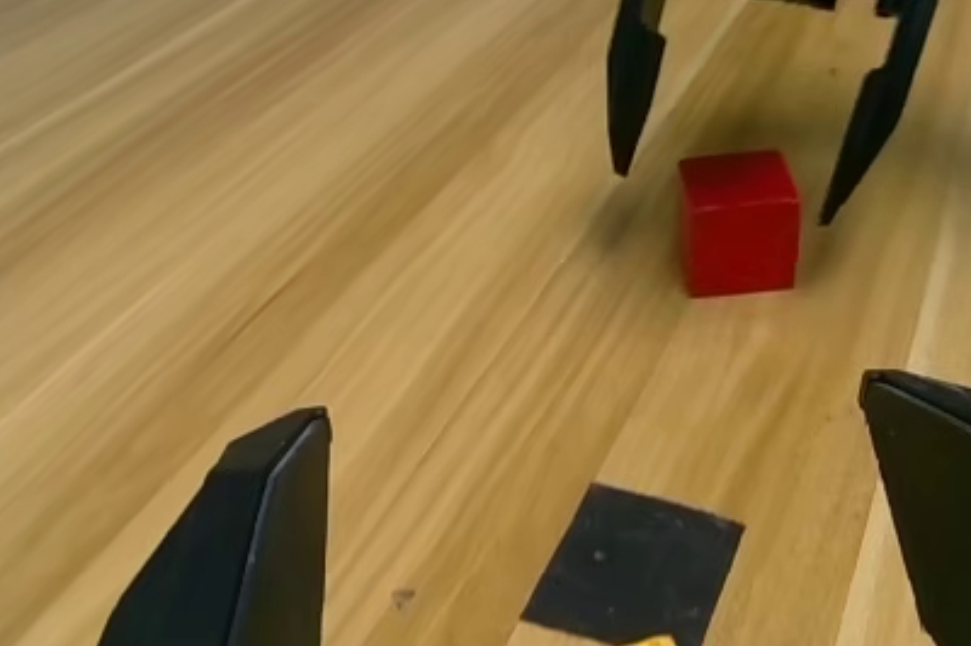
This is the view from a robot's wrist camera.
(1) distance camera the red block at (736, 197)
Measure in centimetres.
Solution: It's 34.6 centimetres away.
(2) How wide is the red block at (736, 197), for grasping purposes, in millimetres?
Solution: 42 millimetres
